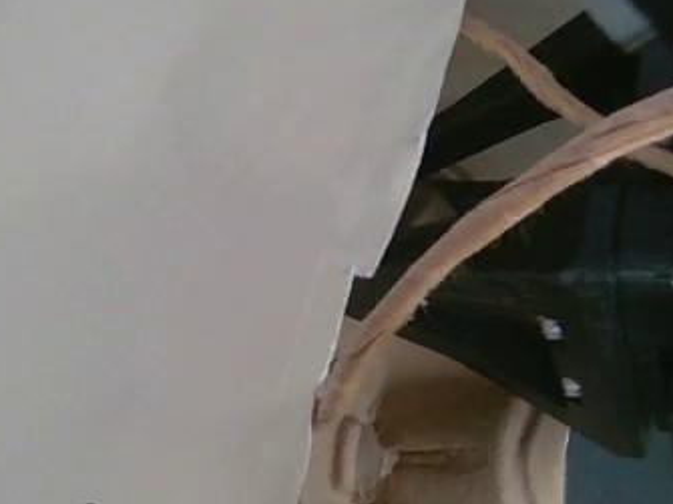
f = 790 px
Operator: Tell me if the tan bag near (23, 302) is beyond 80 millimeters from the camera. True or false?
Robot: true
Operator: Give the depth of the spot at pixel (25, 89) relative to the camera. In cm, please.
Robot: 22.2
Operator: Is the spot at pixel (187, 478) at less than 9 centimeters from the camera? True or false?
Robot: false
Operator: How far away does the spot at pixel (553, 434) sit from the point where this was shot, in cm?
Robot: 18.1
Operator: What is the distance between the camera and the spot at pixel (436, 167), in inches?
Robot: 7.6
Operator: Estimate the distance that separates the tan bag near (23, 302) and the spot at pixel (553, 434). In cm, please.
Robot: 12.9
